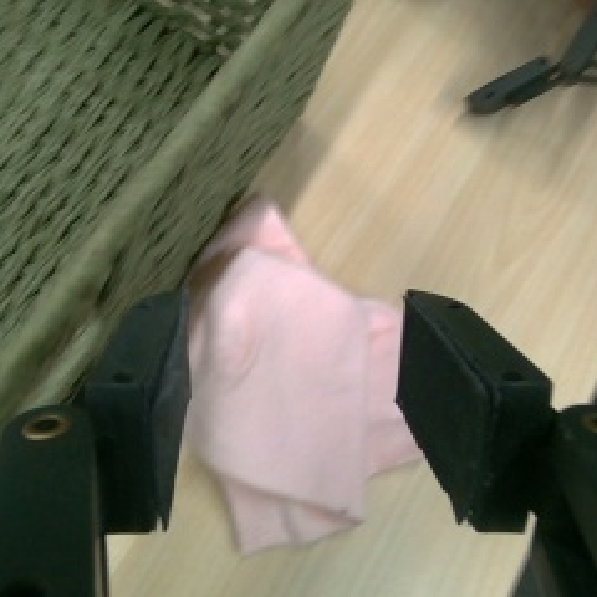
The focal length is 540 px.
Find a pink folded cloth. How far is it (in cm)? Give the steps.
Location: (282, 399)
Edges: (270, 202), (316, 540)
Size in pixels = sqrt((316 - 270)^2 + (540 - 202)^2) = 341 px
Physical size ≈ 14.8 cm
Distance = focal length * physical size / size in pixels = 540 * 14.8 / 341 = 23.4 cm
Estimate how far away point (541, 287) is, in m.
0.276
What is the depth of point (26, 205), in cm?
22.3
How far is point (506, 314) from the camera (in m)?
0.268
